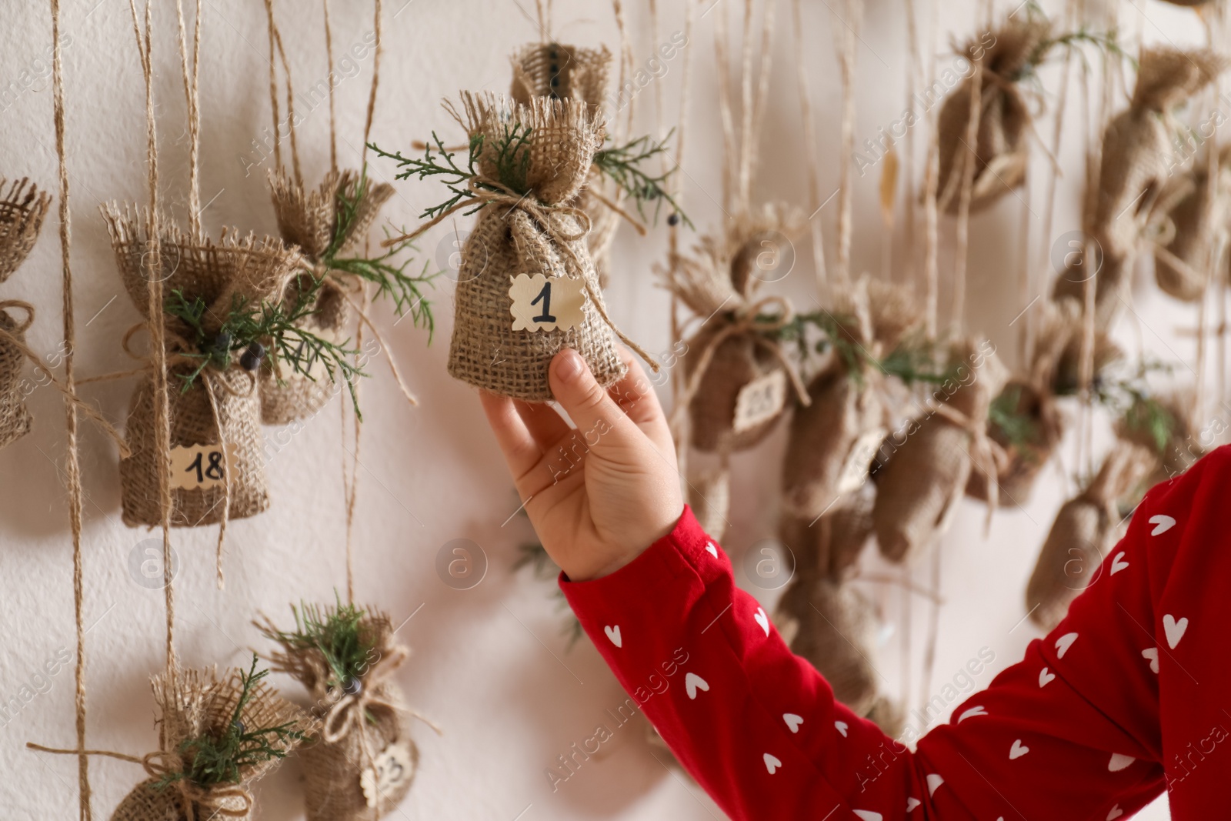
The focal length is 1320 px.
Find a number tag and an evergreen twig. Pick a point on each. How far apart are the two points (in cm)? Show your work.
Number tag: at (545, 302), depth ≈ 59.2 cm
Evergreen twig: at (231, 744), depth ≈ 61.8 cm
Difference in the image plane ≈ 25.4 cm
Depth difference = 61.8 - 59.2 = 2.6 cm
Straight-line distance = sqrt(difference in the image plane^2 + depth difference^2) = sqrt(25.4^2 + 2.6^2) = 25.5 cm
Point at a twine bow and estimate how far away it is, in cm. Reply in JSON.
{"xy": [548, 227], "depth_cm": 60.0}
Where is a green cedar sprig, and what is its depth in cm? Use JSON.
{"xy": [260, 330], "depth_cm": 61.5}
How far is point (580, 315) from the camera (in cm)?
59.9
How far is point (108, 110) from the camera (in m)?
0.651
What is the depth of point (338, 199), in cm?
65.9
